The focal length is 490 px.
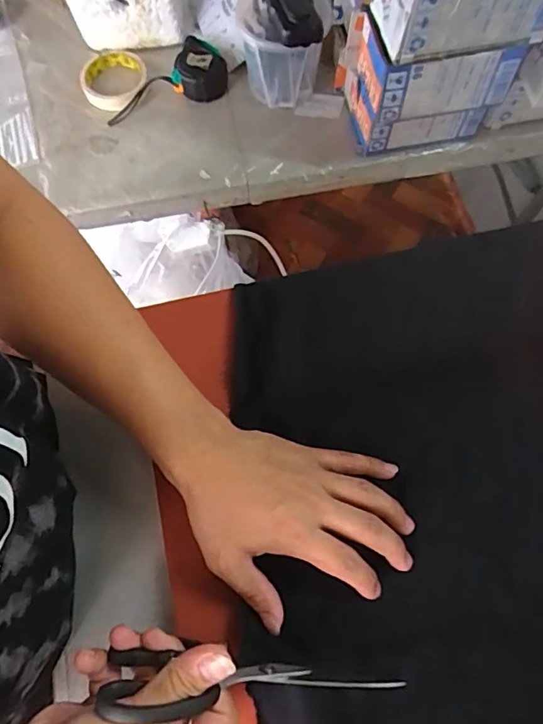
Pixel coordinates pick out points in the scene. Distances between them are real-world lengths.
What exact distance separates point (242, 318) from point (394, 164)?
0.394 meters

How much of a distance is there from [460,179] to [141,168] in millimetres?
1181

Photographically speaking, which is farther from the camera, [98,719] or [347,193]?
[347,193]

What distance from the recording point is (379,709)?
31.6 centimetres

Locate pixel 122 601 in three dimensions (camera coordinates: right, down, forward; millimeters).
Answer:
(-110, 177, 364)

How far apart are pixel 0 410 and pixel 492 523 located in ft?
1.108

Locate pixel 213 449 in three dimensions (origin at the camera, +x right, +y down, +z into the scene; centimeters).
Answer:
(-3.9, 5.8, 32.9)

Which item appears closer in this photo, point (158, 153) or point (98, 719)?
point (98, 719)

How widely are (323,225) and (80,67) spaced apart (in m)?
1.030

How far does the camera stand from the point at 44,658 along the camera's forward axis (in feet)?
1.018

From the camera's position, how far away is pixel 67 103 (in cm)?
69.4

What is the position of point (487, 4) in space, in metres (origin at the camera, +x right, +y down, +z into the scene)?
(0.197, -0.327, 0.450)

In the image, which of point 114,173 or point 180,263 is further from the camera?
point 180,263

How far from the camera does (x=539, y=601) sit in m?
0.341

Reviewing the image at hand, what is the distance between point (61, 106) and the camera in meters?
0.695

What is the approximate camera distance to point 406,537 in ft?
1.166

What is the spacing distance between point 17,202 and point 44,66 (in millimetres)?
578

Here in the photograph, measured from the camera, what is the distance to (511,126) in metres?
0.676

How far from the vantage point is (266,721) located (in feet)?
1.048

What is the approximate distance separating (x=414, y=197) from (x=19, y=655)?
1637mm

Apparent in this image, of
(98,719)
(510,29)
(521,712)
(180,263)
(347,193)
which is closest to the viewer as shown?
(98,719)

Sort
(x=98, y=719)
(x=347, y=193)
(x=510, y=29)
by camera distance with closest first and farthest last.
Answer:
(x=98, y=719) < (x=510, y=29) < (x=347, y=193)

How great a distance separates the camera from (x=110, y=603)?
362mm
